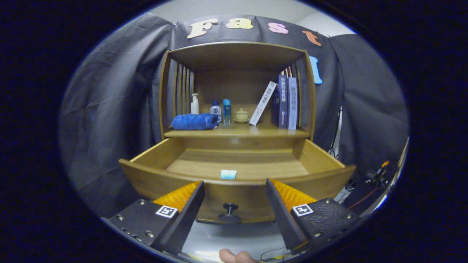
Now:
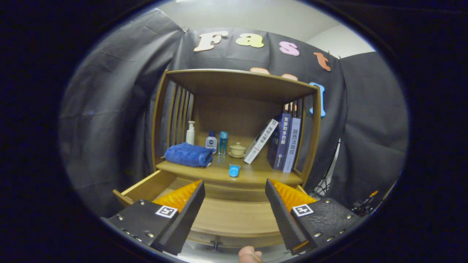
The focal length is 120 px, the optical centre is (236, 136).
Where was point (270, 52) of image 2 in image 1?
[260, 32]
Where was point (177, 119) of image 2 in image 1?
[181, 94]
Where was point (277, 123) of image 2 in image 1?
[275, 85]
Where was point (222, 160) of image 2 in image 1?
[227, 126]
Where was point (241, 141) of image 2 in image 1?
[244, 108]
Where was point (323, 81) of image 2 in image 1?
[315, 54]
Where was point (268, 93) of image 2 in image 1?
[263, 61]
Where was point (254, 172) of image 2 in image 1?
[260, 131]
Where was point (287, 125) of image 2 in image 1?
[284, 85]
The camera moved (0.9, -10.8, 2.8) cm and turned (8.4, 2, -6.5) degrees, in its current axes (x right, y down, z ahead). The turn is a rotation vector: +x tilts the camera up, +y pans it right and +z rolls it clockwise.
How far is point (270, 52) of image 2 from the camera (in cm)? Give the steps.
In image 1: (260, 32)
Lens distortion: too large to triangulate
Depth by eye: about 76.2 cm
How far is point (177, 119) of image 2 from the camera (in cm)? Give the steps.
In image 1: (181, 94)
Lens distortion: too large to triangulate
Depth by eye: about 48.3 cm
